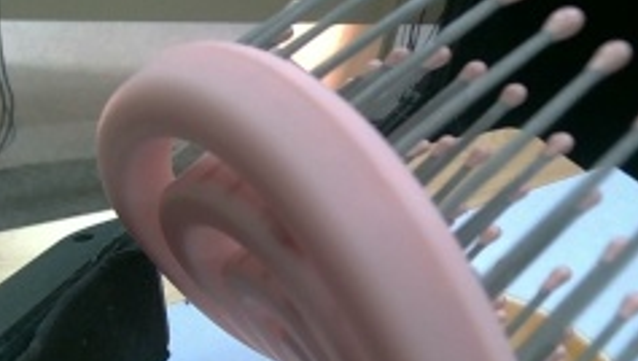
the spot at <39, 82> depth from viewpoint - 5.8 ft.
nearer to lens (the spot at <28, 233> / the spot at <25, 157>) - The spot at <28, 233>.
depth gap the spot at <76, 198> vs the spot at <612, 30> - 1.1 ft.
the spot at <90, 41> distance from viewpoint - 6.6 ft.
dist the spot at <25, 157> to the spot at <90, 60> - 1.8 ft.
the spot at <90, 60> z distance from camera - 6.3 ft.
the spot at <90, 41> ↔ the spot at <612, 30> distance - 5.3 ft.
